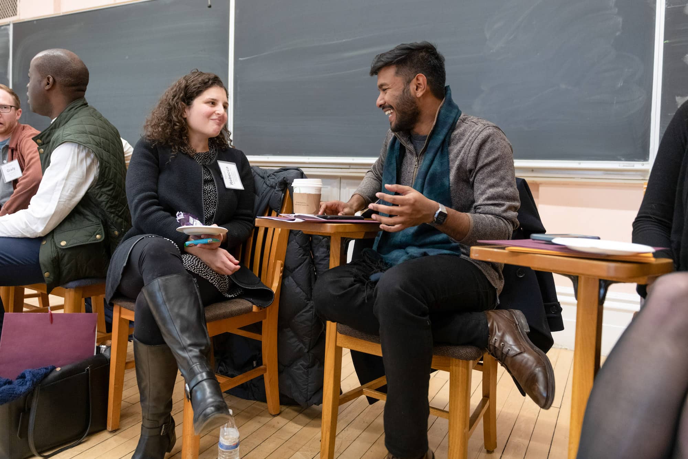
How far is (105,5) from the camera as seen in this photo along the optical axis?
3730 millimetres

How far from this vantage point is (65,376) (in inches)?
62.6

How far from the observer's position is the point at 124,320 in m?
1.72

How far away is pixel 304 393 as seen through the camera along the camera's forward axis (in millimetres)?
1896

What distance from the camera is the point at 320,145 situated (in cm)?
294

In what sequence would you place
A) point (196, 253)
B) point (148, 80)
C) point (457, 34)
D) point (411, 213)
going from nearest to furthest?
point (411, 213) < point (196, 253) < point (457, 34) < point (148, 80)

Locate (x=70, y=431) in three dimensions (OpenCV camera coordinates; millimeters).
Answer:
(-896, 660, 1622)

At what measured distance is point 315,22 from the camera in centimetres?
290

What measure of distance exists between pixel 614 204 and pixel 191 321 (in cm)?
205

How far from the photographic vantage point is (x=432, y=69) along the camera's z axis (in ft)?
5.53

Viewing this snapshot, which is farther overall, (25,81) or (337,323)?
(25,81)

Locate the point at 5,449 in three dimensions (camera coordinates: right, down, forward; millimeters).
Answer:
(-1011, 657, 1481)

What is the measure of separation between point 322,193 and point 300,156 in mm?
262

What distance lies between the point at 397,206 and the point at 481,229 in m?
0.26

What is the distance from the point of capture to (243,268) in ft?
6.02

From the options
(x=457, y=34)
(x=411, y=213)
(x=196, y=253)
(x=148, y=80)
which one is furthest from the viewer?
(x=148, y=80)

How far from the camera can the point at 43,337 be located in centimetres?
162

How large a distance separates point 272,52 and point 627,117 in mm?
1992

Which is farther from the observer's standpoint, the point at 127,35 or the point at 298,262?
the point at 127,35

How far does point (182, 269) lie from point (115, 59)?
287 cm

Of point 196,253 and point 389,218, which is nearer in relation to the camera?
point 389,218

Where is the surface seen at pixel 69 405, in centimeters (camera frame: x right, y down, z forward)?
(-89, 57, 161)

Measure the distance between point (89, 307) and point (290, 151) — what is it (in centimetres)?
141
